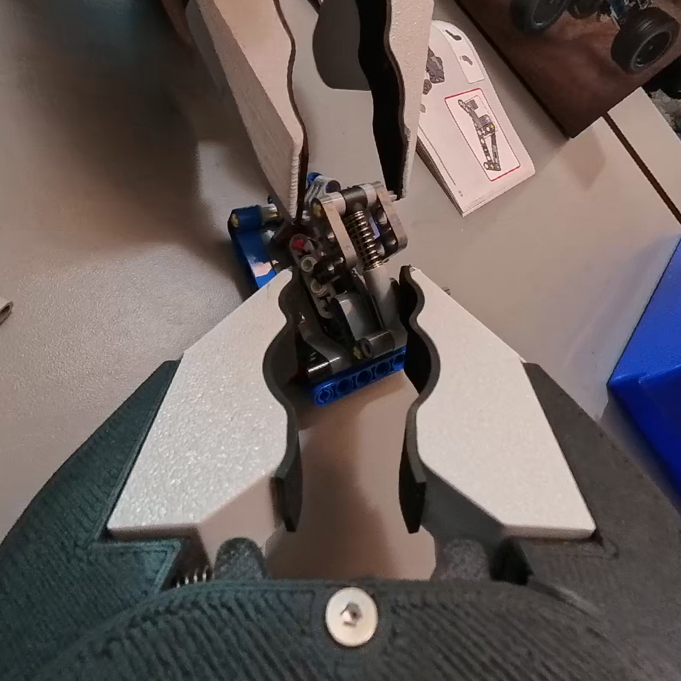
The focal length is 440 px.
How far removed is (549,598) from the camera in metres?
0.053

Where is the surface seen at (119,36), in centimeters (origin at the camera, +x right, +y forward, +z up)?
(-8.7, 16.8, 12.1)

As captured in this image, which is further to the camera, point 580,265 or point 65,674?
point 580,265

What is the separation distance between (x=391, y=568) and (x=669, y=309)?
251 mm

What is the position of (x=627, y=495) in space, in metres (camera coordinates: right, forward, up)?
(0.044, 0.068, -0.023)

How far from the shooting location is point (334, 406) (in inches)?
6.41

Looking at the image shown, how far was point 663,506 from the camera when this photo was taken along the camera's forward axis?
6.6 cm

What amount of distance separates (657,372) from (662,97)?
2233 millimetres

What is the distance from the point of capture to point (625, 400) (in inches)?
9.78

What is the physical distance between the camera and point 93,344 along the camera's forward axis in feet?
0.429

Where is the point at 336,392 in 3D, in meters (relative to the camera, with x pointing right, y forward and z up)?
(-0.001, 0.149, -0.017)

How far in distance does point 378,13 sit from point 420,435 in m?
0.135

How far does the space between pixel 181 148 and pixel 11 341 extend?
9.1 cm

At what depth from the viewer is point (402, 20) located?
134 mm

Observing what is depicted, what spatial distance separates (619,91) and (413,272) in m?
0.303

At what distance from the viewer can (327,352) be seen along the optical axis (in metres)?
0.142

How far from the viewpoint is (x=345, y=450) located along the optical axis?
0.523ft

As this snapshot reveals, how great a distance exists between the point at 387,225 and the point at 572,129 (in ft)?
0.976

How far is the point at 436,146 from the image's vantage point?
0.243 m
